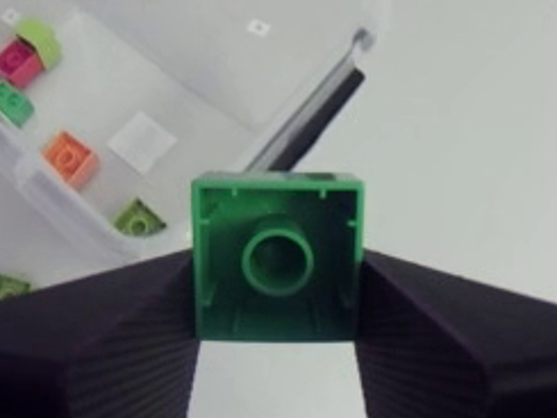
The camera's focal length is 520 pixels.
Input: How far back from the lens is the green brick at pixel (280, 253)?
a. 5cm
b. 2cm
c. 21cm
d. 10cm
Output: d
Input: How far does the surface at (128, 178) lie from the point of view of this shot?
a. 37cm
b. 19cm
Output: a
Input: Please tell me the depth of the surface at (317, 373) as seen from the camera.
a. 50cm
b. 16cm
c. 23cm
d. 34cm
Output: d
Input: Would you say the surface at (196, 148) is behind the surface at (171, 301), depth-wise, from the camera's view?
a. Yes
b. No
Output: a
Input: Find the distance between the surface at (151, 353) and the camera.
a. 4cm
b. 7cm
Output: b
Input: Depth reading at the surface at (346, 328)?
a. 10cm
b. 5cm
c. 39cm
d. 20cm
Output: a
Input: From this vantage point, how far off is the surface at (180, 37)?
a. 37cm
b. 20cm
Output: a
